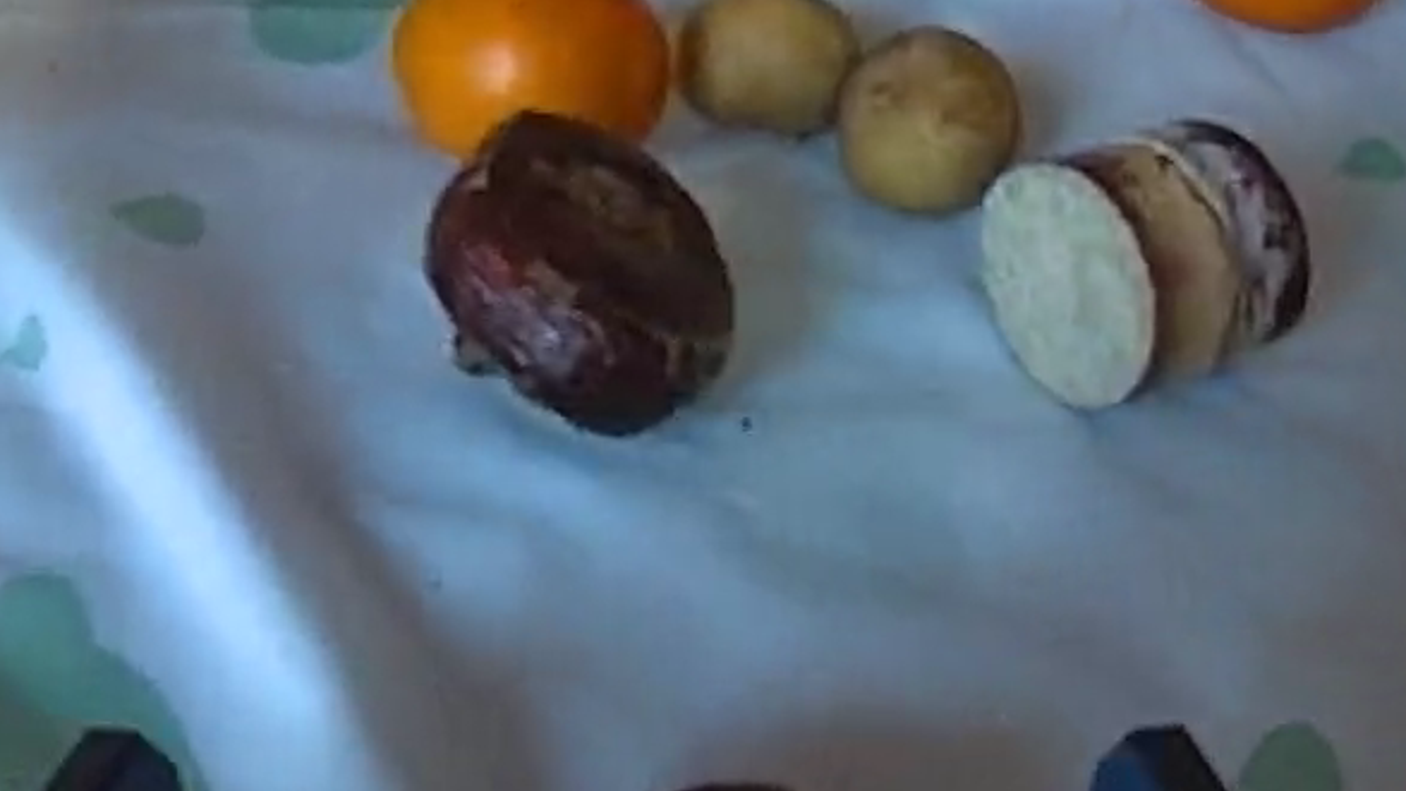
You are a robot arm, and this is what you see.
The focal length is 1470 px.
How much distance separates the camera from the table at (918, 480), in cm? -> 17.5 cm or so.
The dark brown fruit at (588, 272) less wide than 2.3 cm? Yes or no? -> no
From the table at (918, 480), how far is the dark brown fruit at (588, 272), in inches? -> Around 1.9 in, point to point.
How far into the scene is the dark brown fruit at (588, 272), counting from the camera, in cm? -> About 16.0 cm from the camera.
